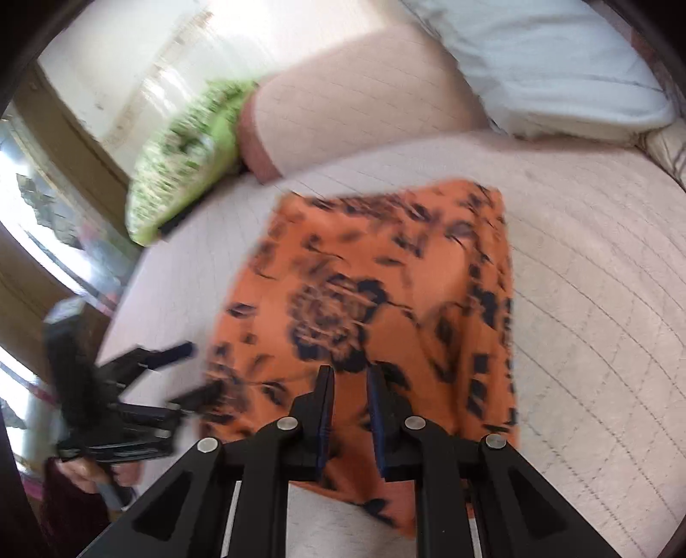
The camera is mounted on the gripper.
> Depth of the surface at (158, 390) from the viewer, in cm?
Approximately 30 cm.
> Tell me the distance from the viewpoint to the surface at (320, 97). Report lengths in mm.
The surface at (320, 97) sits about 376 mm away.
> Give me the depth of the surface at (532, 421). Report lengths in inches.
Around 5 in.
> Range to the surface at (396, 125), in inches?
The surface at (396, 125) sits about 15 in away.
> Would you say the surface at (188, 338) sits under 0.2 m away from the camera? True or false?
False
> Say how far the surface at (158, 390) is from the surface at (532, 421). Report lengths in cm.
~43 cm
